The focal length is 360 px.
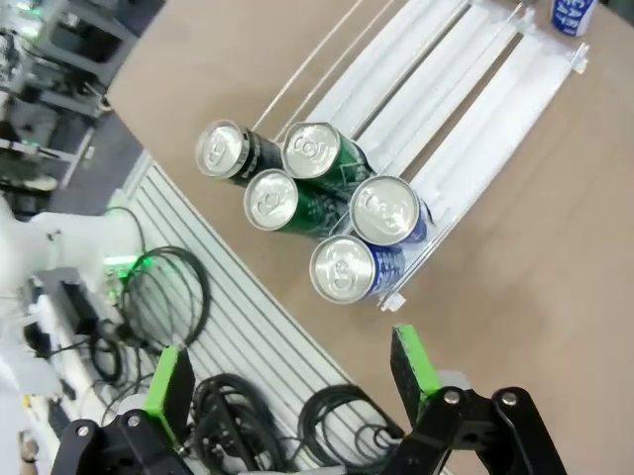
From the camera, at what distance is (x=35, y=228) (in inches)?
19.57

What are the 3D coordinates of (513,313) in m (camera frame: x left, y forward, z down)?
(-0.209, 0.340, 0.072)

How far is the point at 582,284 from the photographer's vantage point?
31.0 cm

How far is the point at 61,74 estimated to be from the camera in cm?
179.6

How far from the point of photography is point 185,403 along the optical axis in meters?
0.113

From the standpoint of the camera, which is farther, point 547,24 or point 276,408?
point 276,408

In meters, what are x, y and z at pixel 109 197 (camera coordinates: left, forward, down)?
(1.267, 1.925, -0.293)

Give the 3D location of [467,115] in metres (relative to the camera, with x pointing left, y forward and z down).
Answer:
(-0.166, 0.358, -0.145)

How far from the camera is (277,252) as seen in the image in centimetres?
45.1

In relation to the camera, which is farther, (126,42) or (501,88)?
(126,42)

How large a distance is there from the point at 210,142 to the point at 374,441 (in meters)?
0.506

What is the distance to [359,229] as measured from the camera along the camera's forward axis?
0.261m

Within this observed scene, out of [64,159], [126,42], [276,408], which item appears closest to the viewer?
[276,408]

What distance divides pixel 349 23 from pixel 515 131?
0.262 m

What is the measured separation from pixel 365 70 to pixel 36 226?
1.959 feet

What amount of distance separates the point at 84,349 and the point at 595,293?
3.510 ft

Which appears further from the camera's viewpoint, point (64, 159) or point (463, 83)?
point (64, 159)

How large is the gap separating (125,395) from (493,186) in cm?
89.8

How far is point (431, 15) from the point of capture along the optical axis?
37.3cm

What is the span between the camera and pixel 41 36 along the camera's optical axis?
1331 mm

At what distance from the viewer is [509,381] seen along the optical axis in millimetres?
337

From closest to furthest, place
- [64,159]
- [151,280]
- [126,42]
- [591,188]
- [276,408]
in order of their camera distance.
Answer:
[591,188]
[276,408]
[151,280]
[126,42]
[64,159]

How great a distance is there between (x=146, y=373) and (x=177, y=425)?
749 millimetres
